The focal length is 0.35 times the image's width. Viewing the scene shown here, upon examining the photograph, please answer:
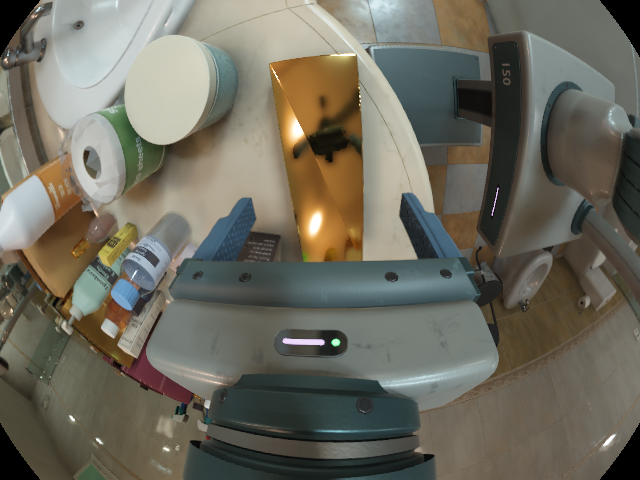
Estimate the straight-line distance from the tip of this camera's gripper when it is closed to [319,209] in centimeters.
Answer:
7.1

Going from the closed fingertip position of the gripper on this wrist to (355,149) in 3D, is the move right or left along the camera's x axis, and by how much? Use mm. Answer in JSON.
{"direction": "right", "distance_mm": 28}

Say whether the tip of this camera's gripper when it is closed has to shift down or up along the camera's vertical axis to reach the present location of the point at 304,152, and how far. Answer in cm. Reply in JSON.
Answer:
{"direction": "up", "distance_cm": 5.6}

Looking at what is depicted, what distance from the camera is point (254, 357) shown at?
0.163 feet

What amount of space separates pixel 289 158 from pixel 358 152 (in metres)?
0.07

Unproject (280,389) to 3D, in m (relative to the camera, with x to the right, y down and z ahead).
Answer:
(-0.008, 0.031, 0.038)

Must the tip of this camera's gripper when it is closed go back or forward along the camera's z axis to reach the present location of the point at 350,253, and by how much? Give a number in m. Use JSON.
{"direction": "forward", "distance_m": 0.106}

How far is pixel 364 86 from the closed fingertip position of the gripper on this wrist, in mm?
143

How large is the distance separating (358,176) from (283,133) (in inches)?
3.24

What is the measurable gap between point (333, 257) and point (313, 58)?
0.714ft

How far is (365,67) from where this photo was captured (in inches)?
6.93

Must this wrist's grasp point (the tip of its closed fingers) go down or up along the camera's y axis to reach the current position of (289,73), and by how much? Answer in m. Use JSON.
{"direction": "up", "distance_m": 0.115}

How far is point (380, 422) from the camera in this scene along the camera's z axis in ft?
0.11

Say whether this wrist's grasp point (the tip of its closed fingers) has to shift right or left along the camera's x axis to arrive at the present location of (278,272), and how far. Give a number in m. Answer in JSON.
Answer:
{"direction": "left", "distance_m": 0.019}

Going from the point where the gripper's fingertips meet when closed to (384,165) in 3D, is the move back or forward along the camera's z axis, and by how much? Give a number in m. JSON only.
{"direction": "forward", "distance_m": 0.081}

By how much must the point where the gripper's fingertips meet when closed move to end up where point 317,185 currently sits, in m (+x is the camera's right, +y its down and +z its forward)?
(-0.007, -0.028, 0.054)

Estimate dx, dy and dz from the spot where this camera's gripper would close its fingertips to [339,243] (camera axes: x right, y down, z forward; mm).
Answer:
(18, 30, 97)

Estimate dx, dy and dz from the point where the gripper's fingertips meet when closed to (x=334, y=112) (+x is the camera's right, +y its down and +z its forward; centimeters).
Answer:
(0.8, -8.5, 1.0)

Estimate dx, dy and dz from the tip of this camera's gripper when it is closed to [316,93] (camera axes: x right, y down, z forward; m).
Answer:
(-0.008, -0.099, 0.000)

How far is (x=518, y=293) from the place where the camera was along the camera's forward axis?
115.2 centimetres
